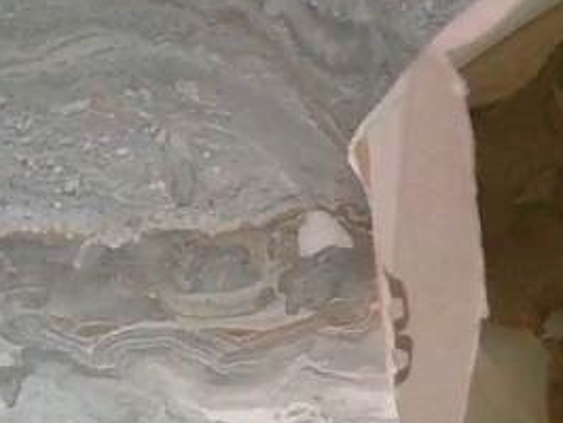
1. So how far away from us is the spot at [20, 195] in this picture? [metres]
Its depth is about 0.338 metres.
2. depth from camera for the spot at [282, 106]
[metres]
Approximately 0.343 metres.
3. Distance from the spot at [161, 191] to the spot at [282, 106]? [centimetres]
It's about 5.8 centimetres.
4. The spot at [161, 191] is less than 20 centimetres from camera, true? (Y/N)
N
